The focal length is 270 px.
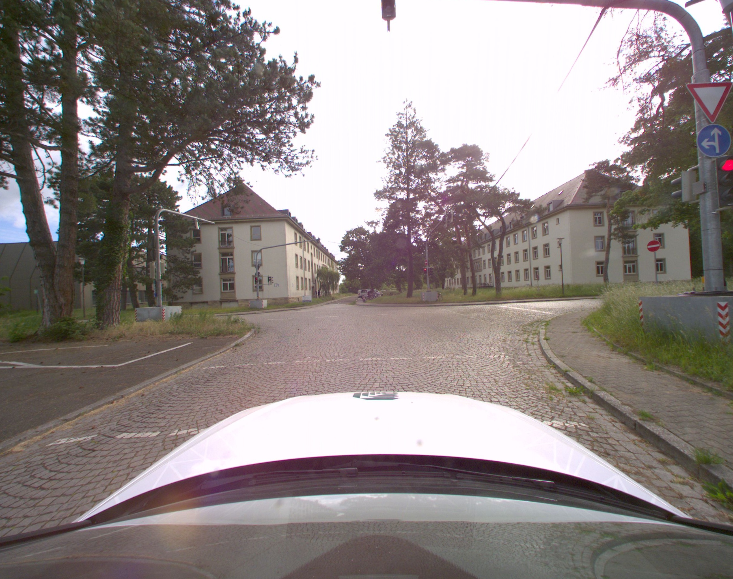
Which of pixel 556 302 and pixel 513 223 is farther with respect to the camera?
pixel 513 223

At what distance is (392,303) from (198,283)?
962 inches

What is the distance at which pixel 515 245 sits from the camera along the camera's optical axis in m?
53.4

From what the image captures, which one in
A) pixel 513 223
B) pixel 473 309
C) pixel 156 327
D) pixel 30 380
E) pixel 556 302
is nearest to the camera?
pixel 30 380

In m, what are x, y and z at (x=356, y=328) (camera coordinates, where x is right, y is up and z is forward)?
(-0.63, -1.62, 11.16)

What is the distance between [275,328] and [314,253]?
47551mm

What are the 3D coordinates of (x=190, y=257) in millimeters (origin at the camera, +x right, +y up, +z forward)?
(-25101, 4176, 37948)

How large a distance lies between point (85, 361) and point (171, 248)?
2929cm

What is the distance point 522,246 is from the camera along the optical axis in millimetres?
51031

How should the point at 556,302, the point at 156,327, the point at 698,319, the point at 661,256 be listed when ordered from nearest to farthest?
1. the point at 698,319
2. the point at 156,327
3. the point at 556,302
4. the point at 661,256

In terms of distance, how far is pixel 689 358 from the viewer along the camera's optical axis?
4052mm

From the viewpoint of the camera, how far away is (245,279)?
38.0 metres

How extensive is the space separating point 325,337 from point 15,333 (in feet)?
40.1

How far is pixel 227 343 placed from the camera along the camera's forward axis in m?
8.72

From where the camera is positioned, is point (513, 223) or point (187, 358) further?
point (513, 223)

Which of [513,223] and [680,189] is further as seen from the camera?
[513,223]

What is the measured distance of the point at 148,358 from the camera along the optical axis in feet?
23.4

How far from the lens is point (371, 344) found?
7631 millimetres

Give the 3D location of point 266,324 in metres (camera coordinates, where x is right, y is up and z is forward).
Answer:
(-5.45, -1.90, 14.25)

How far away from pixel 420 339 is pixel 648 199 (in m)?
7.98

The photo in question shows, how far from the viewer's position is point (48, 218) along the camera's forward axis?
1033 cm

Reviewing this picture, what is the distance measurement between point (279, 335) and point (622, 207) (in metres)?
21.9

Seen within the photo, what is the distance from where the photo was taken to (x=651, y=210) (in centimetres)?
890
